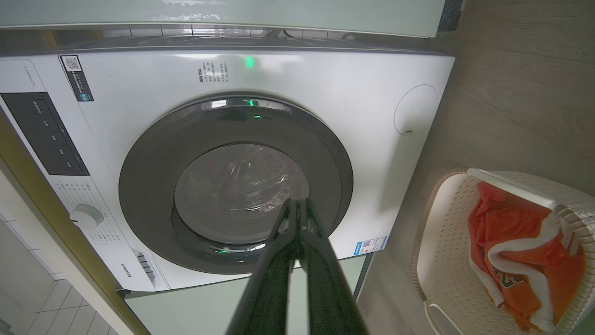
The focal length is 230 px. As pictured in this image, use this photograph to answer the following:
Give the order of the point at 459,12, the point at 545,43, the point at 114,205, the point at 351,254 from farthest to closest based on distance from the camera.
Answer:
the point at 351,254, the point at 114,205, the point at 459,12, the point at 545,43

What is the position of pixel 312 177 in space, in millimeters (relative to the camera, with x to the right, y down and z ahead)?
(35, 24, 498)

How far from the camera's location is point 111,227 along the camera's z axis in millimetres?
517

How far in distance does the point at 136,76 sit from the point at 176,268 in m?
0.493

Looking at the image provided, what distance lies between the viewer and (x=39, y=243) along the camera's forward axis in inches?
18.43

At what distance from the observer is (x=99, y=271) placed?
1.947 feet

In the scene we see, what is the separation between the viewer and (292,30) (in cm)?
39.2

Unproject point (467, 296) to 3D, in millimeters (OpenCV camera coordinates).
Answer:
(315, 239, 408)

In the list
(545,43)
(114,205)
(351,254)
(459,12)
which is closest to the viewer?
(545,43)

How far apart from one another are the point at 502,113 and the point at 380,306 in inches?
32.01

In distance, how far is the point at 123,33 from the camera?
36.0 centimetres

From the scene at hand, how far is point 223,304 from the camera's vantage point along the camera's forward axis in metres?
0.735

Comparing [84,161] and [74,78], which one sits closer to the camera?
[74,78]

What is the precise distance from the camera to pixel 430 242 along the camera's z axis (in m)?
0.428

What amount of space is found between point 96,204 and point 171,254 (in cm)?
19.1

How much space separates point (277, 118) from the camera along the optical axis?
0.399 meters

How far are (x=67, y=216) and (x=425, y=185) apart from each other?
2.883 ft

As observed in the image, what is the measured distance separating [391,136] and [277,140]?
0.859ft

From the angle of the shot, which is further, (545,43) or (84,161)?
(84,161)

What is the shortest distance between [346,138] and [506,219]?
0.308 m

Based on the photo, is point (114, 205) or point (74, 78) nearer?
point (74, 78)

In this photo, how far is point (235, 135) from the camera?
1.368ft

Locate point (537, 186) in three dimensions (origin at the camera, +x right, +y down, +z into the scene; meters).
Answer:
(0.330, 0.028, 0.299)
